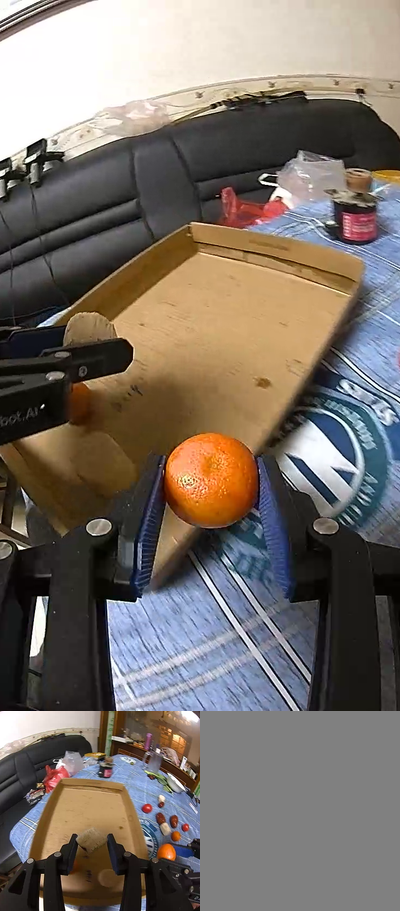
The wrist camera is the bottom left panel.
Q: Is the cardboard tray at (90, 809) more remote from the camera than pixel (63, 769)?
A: nope
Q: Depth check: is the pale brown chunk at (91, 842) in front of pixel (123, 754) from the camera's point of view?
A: yep
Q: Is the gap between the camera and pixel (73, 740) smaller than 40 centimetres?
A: nope
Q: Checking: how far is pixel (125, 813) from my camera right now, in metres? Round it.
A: Around 0.26 metres.
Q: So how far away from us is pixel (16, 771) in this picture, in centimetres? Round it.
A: Pixel (16, 771) sits about 58 centimetres away.
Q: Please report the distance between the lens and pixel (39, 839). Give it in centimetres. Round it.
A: Approximately 15 centimetres.
